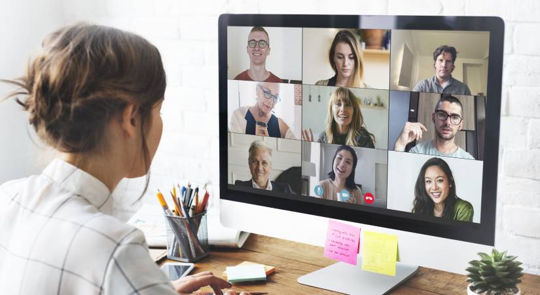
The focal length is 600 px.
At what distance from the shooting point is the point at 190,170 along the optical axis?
6.38ft

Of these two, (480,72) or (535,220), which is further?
(535,220)

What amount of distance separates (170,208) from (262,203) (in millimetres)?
259

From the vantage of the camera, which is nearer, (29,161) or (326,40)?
(326,40)

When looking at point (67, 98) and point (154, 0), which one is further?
point (154, 0)

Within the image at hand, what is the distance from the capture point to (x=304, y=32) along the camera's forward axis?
119 cm

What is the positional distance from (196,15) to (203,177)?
0.50 meters

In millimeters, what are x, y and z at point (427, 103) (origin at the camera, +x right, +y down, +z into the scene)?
(283, -79, 1084)

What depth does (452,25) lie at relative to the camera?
1043 millimetres

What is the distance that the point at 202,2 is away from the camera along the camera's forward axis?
179 cm

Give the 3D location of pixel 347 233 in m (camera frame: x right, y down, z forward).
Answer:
(0.16, 0.18, 1.23)

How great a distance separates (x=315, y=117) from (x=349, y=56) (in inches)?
5.6

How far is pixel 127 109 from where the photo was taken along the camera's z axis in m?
0.86

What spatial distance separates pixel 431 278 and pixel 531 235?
0.29 m

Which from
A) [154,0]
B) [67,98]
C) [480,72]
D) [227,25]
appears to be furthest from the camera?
[154,0]

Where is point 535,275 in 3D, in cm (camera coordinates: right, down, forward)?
(57, 27, 129)

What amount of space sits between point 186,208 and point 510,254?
780 millimetres

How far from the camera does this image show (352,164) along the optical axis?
1188 millimetres

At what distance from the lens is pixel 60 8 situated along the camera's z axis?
2.07 metres

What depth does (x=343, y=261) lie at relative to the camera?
1.24 m

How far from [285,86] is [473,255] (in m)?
0.49

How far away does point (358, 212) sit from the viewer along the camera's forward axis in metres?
1.20

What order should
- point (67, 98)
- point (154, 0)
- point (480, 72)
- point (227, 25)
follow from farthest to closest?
point (154, 0) → point (227, 25) → point (480, 72) → point (67, 98)
